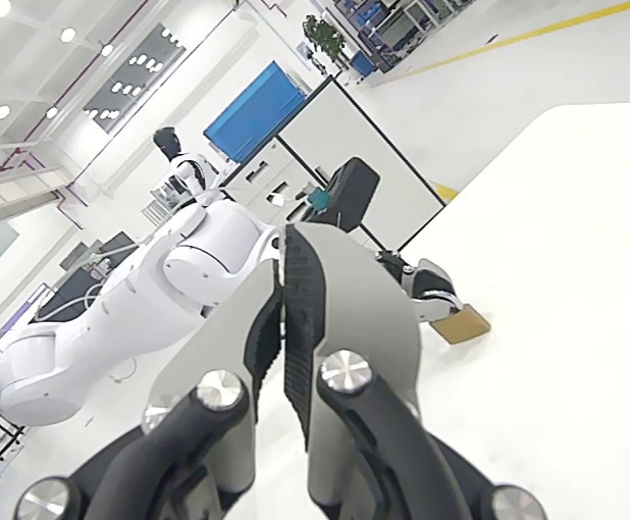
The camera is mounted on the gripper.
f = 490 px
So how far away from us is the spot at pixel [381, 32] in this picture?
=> 5507 mm
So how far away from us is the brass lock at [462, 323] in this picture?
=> 454 mm
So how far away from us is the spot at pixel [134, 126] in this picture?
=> 5319 mm
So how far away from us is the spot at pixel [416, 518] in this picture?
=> 66 mm
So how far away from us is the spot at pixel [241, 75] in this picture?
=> 5557 mm
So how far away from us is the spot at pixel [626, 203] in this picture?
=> 427 mm
